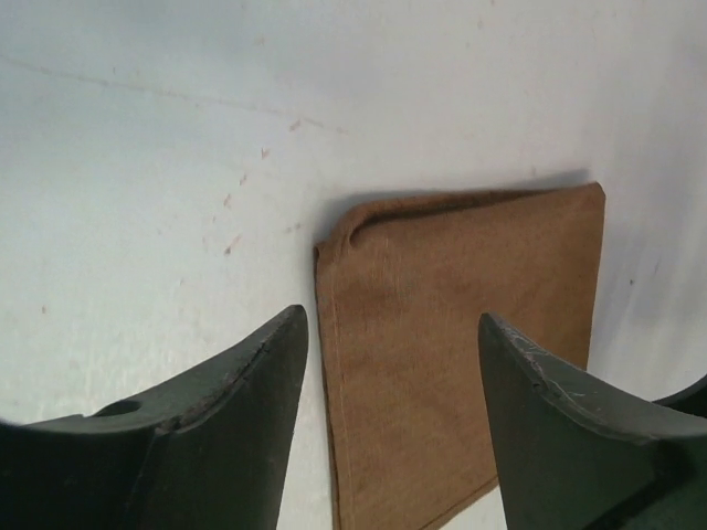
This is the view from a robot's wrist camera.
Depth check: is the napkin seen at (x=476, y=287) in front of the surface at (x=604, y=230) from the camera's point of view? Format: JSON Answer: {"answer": true}
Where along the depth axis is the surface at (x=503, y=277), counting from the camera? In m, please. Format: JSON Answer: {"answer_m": 0.312}
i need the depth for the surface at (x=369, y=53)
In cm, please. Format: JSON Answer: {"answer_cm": 23.1}
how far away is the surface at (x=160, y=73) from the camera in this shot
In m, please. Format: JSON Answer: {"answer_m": 0.188}
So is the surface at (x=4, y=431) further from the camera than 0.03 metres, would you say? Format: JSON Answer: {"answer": true}
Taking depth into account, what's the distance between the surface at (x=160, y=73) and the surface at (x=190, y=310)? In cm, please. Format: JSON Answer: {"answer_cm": 9.8}
